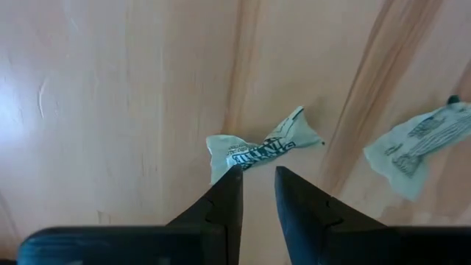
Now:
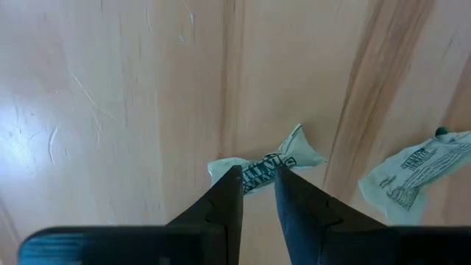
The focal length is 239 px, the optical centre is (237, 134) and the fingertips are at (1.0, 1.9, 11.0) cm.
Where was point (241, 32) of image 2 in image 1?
out of view
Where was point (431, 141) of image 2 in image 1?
[442, 110]
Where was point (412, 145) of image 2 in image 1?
[422, 113]
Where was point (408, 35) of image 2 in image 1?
out of view
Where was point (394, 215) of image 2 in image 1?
[397, 181]
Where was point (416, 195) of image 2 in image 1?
[419, 164]
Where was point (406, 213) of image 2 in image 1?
[408, 181]
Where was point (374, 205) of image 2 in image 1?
[379, 171]
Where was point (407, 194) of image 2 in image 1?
[411, 162]
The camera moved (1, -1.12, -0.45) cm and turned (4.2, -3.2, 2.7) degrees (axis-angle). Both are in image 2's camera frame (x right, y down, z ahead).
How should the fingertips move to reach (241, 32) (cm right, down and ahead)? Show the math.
In image 1: out of view, so can't triangulate
Estimated depth ≈ 9.8 cm
Right of the camera = (x − centre x) × depth / focal length = (241 − 237) × 9.8 / 239 = 0.2 cm
Down from the camera = (y − centre y) × depth / focal length = (32 − 134) × 9.8 / 239 = -4.2 cm
From the fingertips = (right, down, depth) − fingertips = (0.2, -4.2, 9.8) − (1.0, 1.9, 11.0) = (-0.8, -6.1, -1.2) cm
Between the fingers? no
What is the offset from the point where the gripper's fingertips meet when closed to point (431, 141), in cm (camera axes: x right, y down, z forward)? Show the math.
In image 1: (442, 110)
Lens distortion: small
Corrected for the turn = (442, 110) rotated by (-4.2, 3.2, -2.7) degrees = (464, 116)
Parallax in x = 464 − 431 = 33 px
Pixels from centre = 464 − 237 = 227 px
Depth = (focal length × move right − pixels from centre × move ahead) / parallax = (239 × 1 − 227 × (-0.45)) / 33 = (239 − (-102.15)) / 33 = 341.15 / 33 = 10.3 cm
Right of the camera = (x − centre x) × depth / focal length = (431 − 237) × 10.3 / 239 = 8.4 cm
Down from the camera = (y − centre y) × depth / focal length = (141 − 134) × 10.3 / 239 = 0.3 cm
From the fingertips = (right, down, depth) − fingertips = (8.4, 0.3, 10.3) − (1.0, 1.9, 11.0) = (7.4, -1.6, -0.7) cm
Between the fingers? no
